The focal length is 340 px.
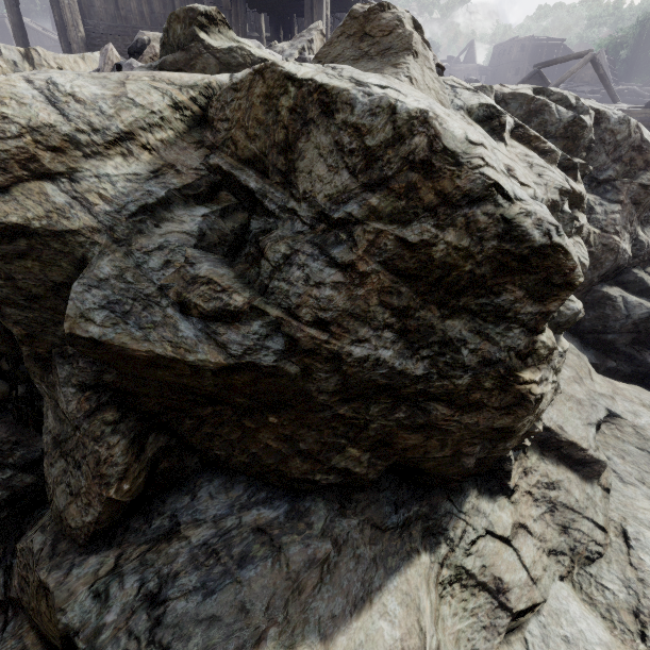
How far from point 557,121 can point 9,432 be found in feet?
30.4

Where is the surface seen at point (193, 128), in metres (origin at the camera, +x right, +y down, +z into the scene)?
(-1.09, -1.63, 2.81)

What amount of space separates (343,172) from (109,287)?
179 centimetres

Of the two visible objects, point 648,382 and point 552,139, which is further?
point 648,382

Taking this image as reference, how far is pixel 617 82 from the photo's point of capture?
38067 mm

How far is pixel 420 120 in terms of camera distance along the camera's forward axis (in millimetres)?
2239

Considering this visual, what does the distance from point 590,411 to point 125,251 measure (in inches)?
274

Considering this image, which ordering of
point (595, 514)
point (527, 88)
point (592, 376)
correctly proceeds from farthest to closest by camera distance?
point (592, 376)
point (527, 88)
point (595, 514)

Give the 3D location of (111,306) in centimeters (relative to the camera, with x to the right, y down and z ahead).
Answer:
(-143, -12, 227)

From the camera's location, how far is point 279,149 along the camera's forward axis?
2.56 metres

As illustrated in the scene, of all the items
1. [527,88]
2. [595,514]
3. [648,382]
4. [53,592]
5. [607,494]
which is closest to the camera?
[53,592]

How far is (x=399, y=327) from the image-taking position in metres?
2.50

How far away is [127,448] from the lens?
2923 millimetres

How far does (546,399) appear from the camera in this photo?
11.6 feet

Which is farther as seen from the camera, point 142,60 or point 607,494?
point 607,494

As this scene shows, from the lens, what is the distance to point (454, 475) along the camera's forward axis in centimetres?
361

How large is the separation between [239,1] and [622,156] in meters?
12.1

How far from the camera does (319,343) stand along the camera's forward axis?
238 centimetres

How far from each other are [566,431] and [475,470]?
2.14m

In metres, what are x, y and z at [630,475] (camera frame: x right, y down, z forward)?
(4.79, 2.35, 5.35)

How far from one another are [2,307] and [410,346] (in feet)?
10.4

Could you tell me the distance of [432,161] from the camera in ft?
7.39

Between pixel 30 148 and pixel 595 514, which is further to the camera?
pixel 595 514
